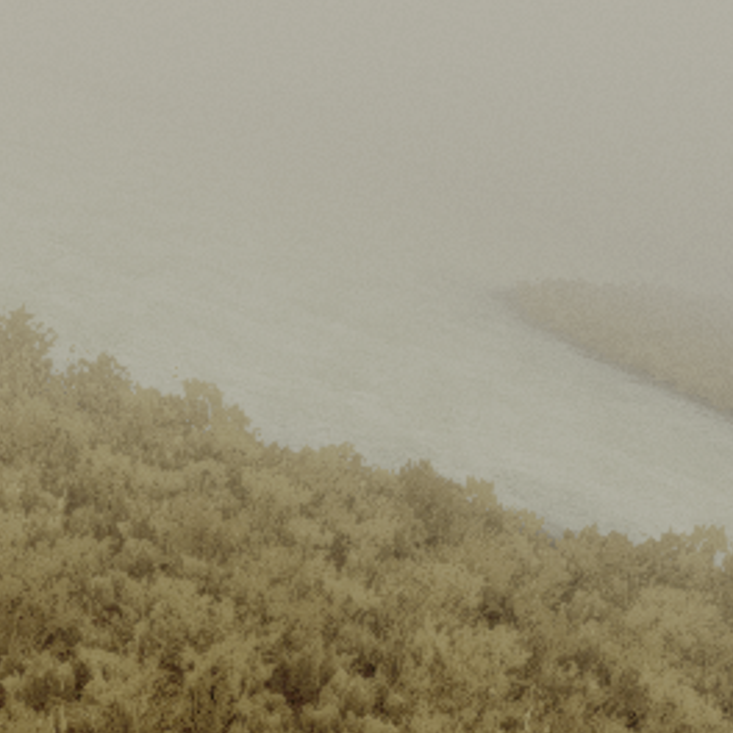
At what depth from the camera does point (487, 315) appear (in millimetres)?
25248

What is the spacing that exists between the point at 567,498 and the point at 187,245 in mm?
14208

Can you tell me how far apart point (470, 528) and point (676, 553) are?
256 centimetres

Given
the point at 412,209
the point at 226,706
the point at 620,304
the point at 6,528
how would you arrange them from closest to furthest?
the point at 226,706 < the point at 6,528 < the point at 620,304 < the point at 412,209

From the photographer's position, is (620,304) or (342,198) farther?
(342,198)

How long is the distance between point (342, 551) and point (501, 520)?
2133 millimetres

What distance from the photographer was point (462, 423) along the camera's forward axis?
14.7 metres

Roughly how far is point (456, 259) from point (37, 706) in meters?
34.3

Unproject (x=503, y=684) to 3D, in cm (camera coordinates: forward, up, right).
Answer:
(556, -210, 92)

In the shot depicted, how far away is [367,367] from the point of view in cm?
1658

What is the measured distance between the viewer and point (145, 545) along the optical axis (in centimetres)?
676

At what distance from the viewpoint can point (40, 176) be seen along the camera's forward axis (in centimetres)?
2744

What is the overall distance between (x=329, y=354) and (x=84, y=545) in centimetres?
1102

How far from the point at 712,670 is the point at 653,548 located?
7.91 ft

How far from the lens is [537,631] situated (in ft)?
21.2

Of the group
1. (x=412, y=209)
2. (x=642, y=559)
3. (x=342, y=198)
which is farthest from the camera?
(x=412, y=209)

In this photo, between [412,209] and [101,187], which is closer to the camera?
[101,187]

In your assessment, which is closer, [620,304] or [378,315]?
[378,315]

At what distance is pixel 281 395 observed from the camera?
1343 cm

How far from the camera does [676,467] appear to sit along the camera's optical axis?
15554 millimetres

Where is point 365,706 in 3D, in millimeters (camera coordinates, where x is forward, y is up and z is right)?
(5535, -2237, -7)
